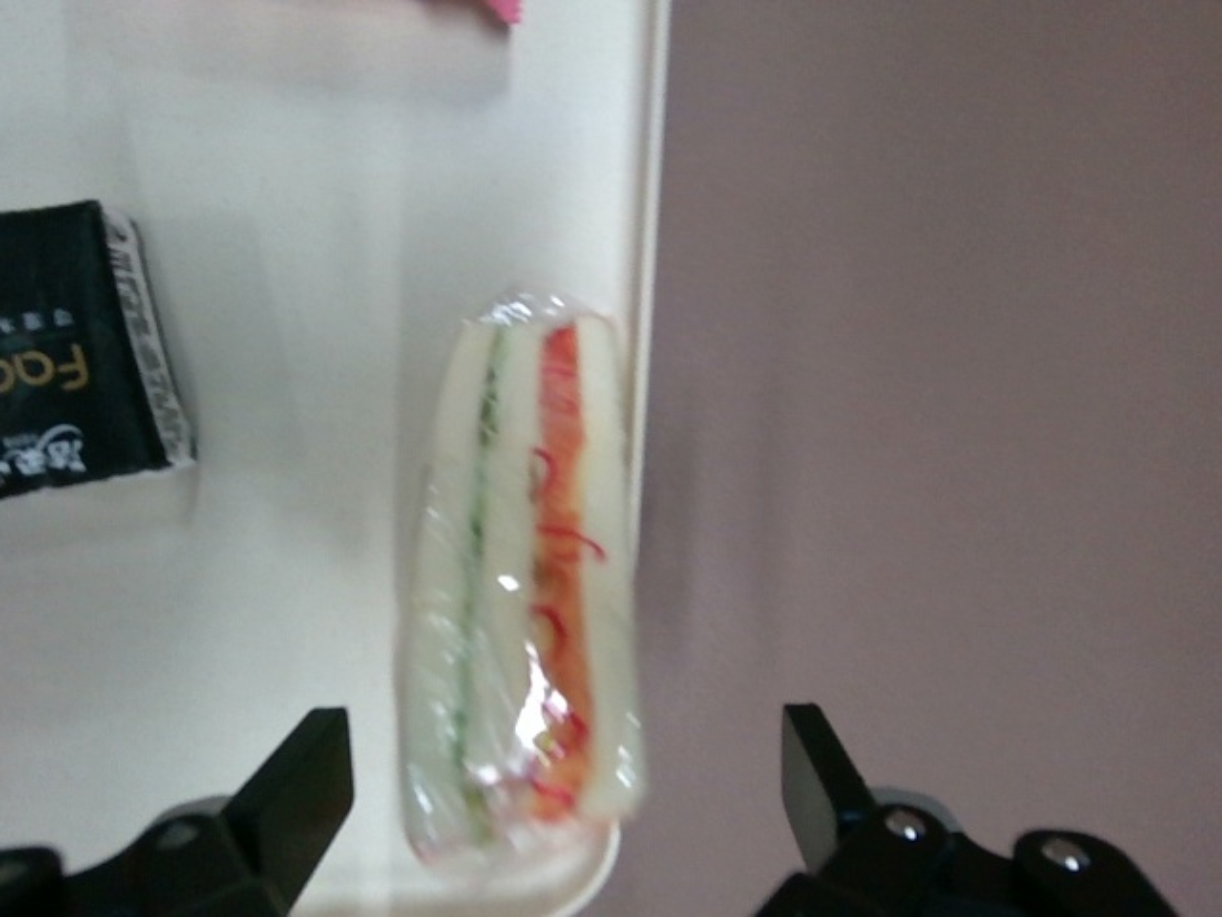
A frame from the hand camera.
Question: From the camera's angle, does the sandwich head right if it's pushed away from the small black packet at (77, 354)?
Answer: Yes.

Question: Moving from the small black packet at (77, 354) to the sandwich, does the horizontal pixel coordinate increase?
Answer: Yes.

